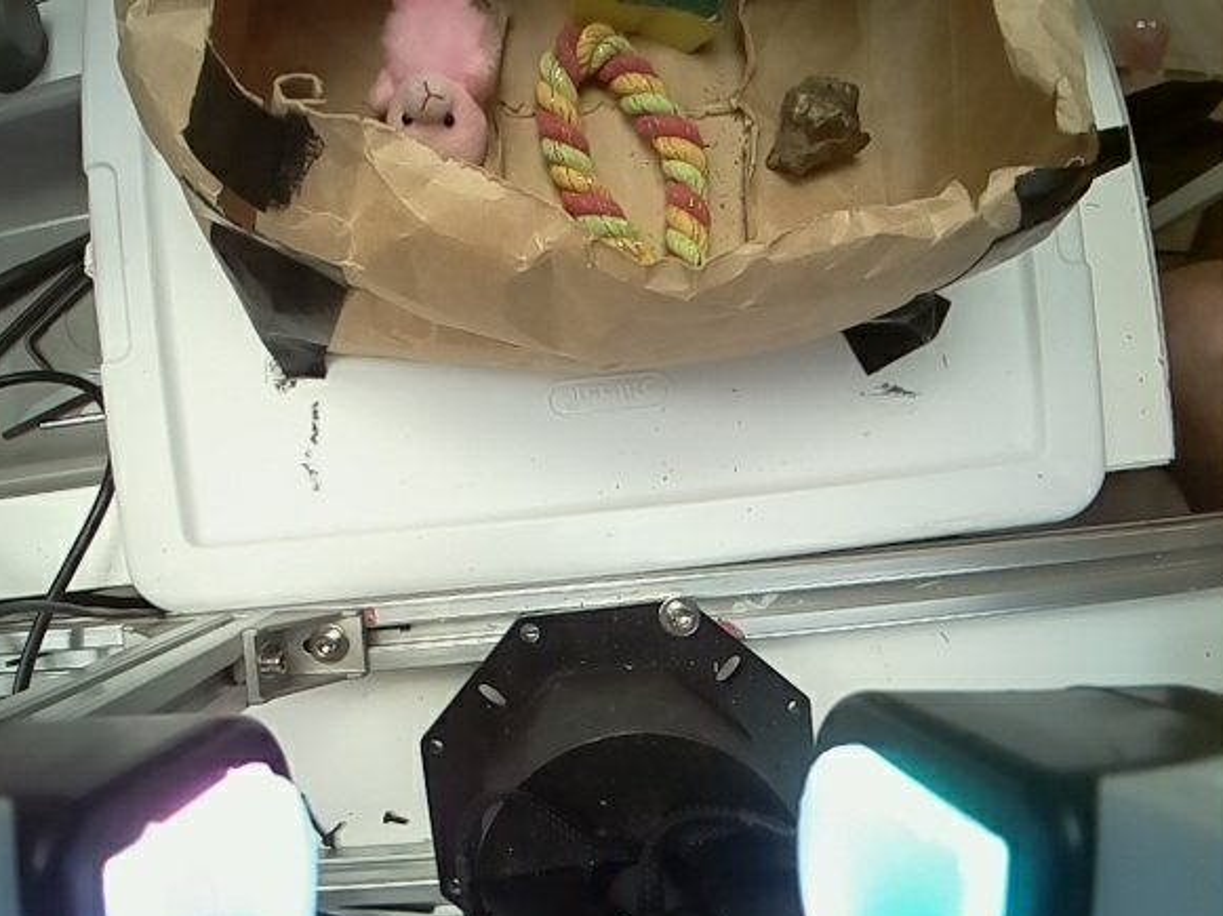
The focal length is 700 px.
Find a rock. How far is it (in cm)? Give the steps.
Pixel: (817, 123)
Edge pixels: (780, 119), (866, 140)
Size in pixels = sqrt((866 - 780)^2 + (140 - 119)^2) = 89 px
True size ≈ 3.4 cm
Depth = focal length * true size / size in pixels = 700 * 3.4 / 89 = 26.7 cm
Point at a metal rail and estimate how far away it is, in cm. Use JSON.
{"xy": [944, 578], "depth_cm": 28.8}
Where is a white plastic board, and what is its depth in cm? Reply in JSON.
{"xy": [626, 464], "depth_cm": 28.5}
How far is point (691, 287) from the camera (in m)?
0.18
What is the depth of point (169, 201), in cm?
29.3
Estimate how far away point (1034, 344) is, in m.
0.28
